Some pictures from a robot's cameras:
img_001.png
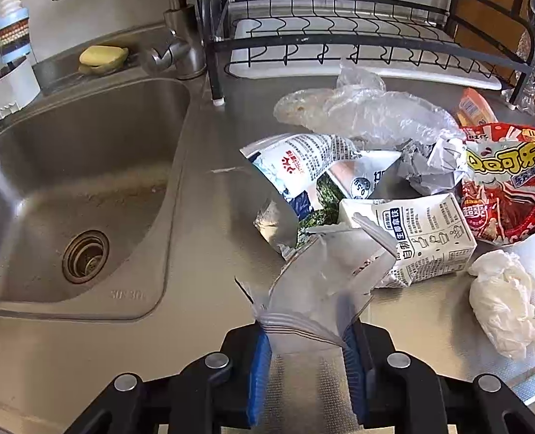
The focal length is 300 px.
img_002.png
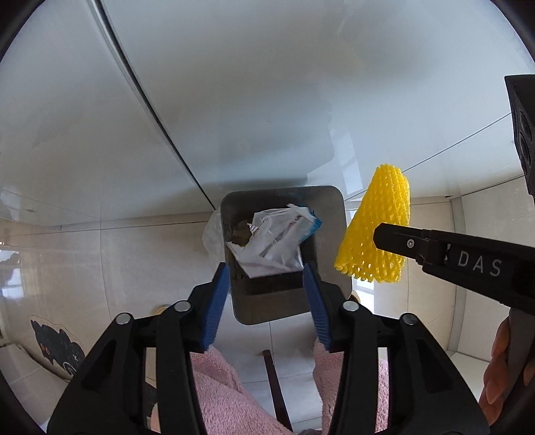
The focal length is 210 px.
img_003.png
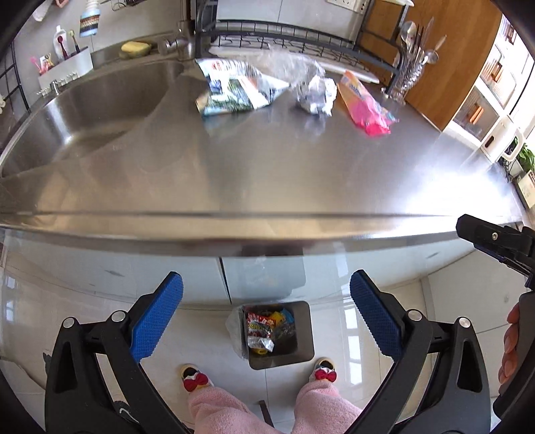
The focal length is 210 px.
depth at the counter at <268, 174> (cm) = 17
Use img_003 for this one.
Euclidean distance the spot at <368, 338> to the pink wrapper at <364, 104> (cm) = 102
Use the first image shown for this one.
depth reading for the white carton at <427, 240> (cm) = 17
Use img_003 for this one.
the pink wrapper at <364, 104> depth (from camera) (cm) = 25
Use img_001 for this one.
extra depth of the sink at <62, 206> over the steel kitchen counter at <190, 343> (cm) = 39
